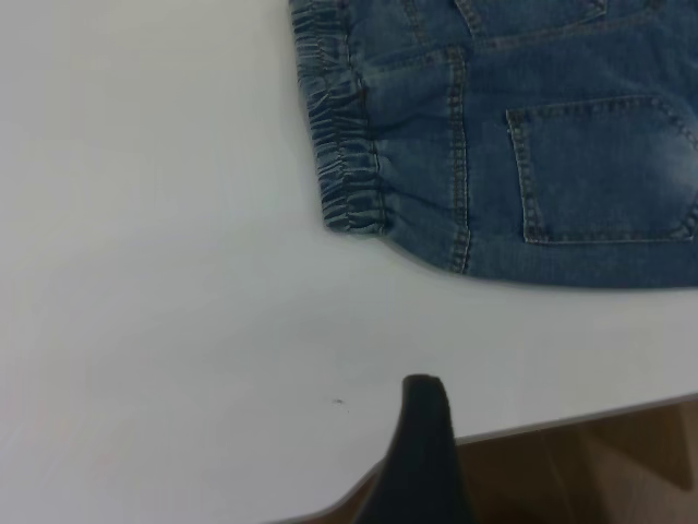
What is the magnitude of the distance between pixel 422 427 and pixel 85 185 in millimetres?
444

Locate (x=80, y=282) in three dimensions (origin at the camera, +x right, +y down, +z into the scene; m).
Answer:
(-0.189, 0.008, 0.461)

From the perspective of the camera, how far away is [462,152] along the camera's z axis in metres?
0.459

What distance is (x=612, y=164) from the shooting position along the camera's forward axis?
0.451 metres

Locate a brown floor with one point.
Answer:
[589, 469]

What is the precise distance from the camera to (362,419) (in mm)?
406

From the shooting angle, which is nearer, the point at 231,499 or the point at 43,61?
the point at 231,499

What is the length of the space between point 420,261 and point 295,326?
9.6 cm

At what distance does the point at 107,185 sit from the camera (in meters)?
0.487

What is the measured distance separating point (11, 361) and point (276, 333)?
171mm

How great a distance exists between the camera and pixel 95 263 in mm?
466

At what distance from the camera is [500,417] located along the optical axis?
40.3cm

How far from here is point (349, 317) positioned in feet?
1.450

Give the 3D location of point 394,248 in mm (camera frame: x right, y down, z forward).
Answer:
(26, -15, 462)

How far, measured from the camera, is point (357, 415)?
0.408m

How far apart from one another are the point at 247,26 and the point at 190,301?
0.237m

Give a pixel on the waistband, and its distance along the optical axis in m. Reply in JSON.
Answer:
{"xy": [347, 165], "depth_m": 0.464}
